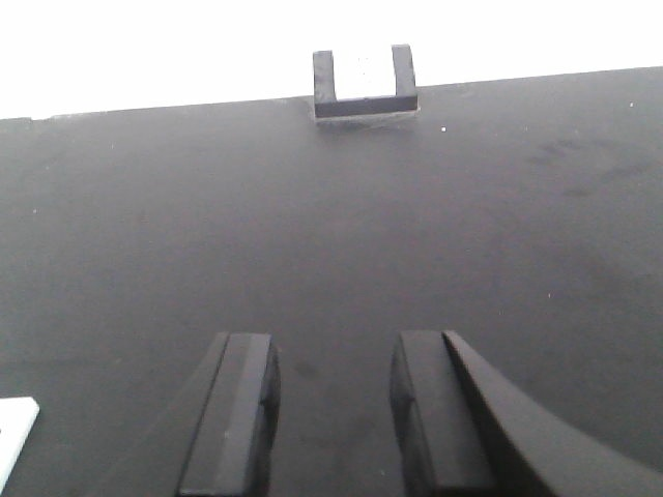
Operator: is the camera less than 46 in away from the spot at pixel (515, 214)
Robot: Yes
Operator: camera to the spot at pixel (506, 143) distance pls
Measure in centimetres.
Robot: Approx. 64.3 cm
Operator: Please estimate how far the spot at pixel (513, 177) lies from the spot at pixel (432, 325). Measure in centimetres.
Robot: Approx. 24.7 cm
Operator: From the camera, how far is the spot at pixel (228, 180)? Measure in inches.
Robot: Approx. 24.4 in
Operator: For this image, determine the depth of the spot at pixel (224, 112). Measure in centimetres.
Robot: Approx. 77.9 cm
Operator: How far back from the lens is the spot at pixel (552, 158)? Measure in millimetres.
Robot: Approx. 602 mm
